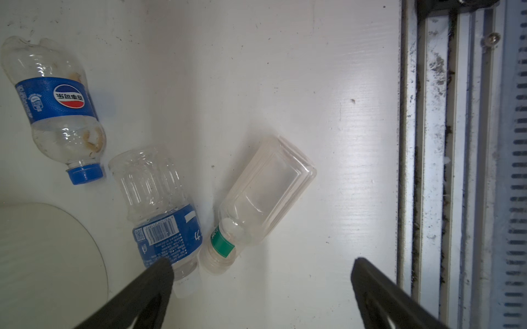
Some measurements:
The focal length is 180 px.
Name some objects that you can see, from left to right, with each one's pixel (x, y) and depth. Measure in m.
Pepsi plastic bottle: [49, 82], 0.202 m
clear rectangular plastic bottle: [166, 222], 0.189 m
clear bottle blue label: [174, 235], 0.190 m
metal rail: [452, 109], 0.200 m

